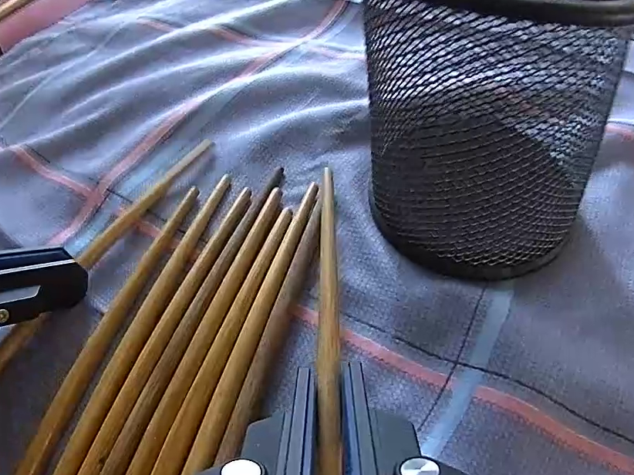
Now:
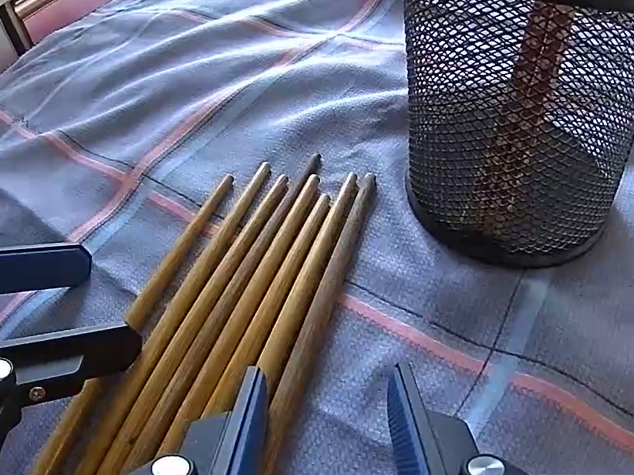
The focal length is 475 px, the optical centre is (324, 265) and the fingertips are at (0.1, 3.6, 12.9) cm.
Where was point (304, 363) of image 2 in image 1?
[262, 376]
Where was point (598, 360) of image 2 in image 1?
[562, 371]
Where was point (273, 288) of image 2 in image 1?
[237, 302]
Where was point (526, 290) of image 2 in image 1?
[489, 302]
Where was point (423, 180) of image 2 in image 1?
[385, 193]
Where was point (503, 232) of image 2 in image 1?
[466, 246]
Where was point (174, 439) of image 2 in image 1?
[143, 459]
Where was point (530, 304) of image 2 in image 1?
[493, 316]
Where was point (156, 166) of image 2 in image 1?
[121, 182]
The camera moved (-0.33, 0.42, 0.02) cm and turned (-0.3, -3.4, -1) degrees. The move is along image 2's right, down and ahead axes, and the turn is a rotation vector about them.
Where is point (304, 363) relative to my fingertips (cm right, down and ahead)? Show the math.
In image 1: (262, 376)
Lens distortion: too large to triangulate
Depth by eye ≈ 13.8 cm
Right of the camera = (x − centre x) × depth ÷ focal length = (304 − 324) × 13.8 ÷ 475 = -0.6 cm
Down from the camera = (y − centre y) × depth ÷ focal length = (363 − 265) × 13.8 ÷ 475 = 2.8 cm
From the fingertips = (right, down, depth) − fingertips = (-0.6, 2.8, 13.8) − (0.1, 3.6, 12.9) = (-0.7, -0.8, 0.9) cm
If I closed now, would that point be between the fingertips? maybe
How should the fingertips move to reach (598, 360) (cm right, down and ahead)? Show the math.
In image 1: (562, 371)
Lens distortion: large, but it mostly cancels out here
Corrected for the turn = (562, 371) rotated by (0.3, 3.4, 1) degrees = (596, 376)
Disparity in y = 376 − 360 = 16 px
Pixels from centre = 376 − 265 = 111 px
Depth = (focal length × move down − pixels from centre × move ahead) ÷ disparity = (475 × 0.42 − 111 × 0.02) ÷ 16 = (199.5 − 2.22) ÷ 16 = 197.28 ÷ 16 = 12.3 cm
Right of the camera ≈ 8.1 cm
Down from the camera ≈ 2.9 cm
From the fingertips = (right, down, depth) − fingertips = (8.1, 2.9, 12.3) − (0.1, 3.6, 12.9) = (8.0, -0.7, -0.6) cm
If I closed now, would that point be between the fingertips? no
